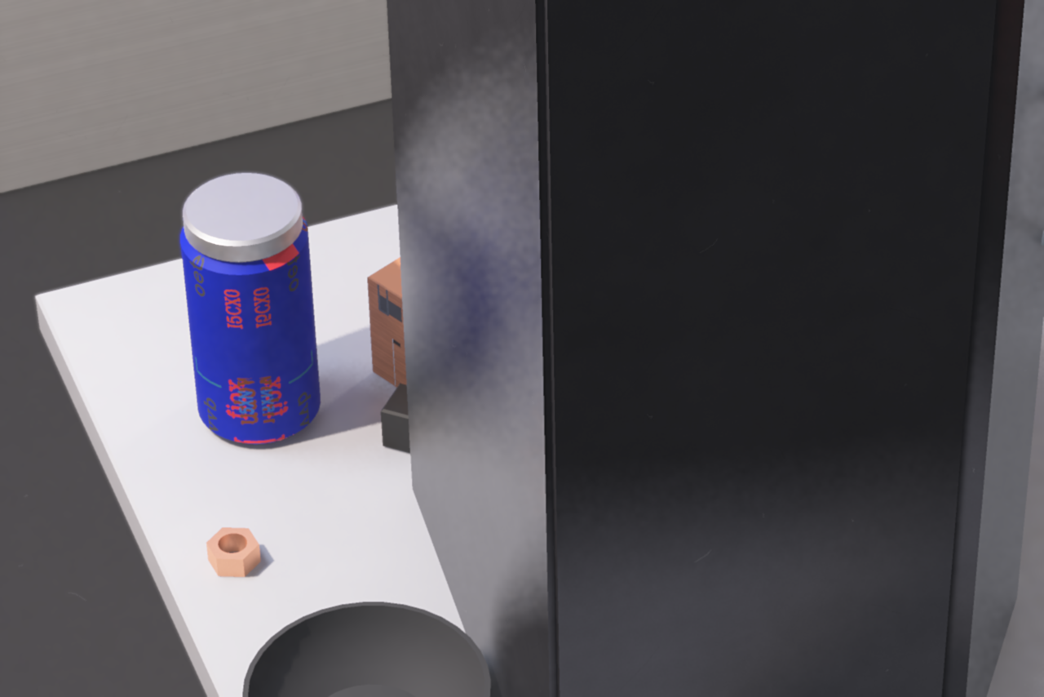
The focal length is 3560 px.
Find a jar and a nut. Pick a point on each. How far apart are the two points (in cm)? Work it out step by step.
Jar: at (250, 308), depth ≈ 198.2 cm
Nut: at (232, 543), depth ≈ 198.1 cm
Difference across the image ≈ 13.1 cm
Depth difference = 198.2 − 198.1 = 0.1 cm
Distance = √(difference across the image² + depth difference²) = √(13.1² + 0.1²) = 13.1 cm
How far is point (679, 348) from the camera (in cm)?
159.3
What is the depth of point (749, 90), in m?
1.512
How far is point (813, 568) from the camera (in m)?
1.703
